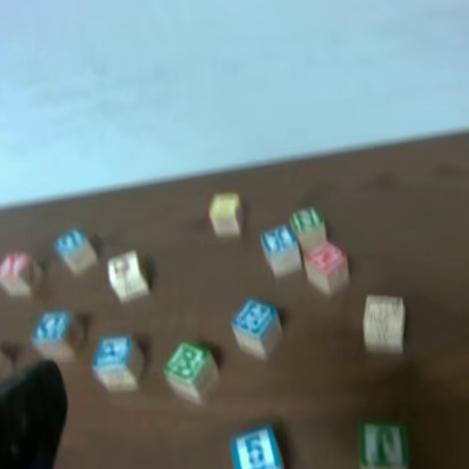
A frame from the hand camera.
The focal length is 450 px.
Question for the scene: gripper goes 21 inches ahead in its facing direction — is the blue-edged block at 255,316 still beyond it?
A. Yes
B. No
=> B
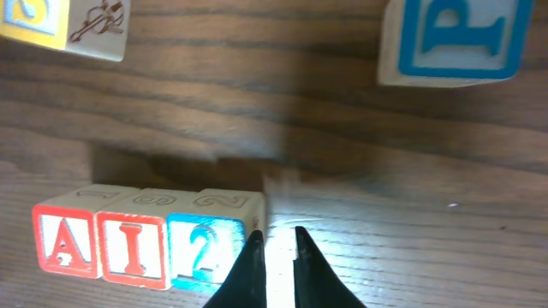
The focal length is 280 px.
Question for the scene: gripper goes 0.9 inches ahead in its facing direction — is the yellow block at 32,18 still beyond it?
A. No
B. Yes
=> B
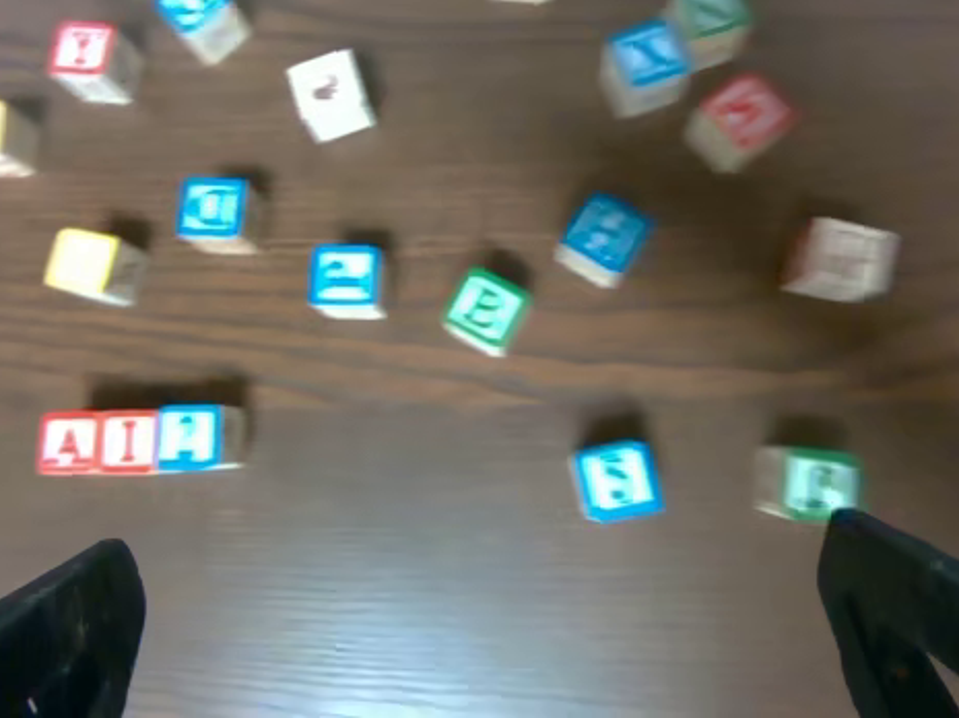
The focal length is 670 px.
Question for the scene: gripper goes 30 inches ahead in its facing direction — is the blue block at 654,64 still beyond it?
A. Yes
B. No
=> B
